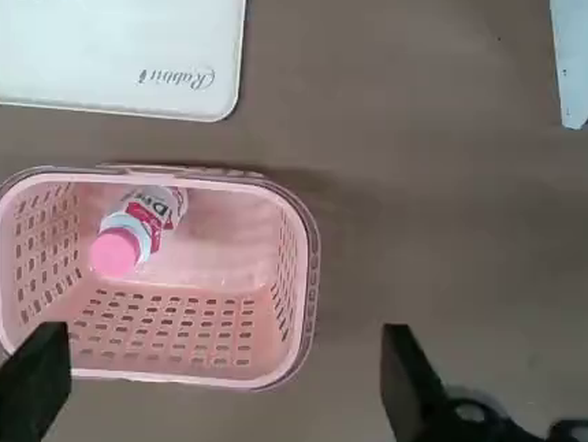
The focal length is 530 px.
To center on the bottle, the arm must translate left.
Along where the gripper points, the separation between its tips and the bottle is 33.4 cm.
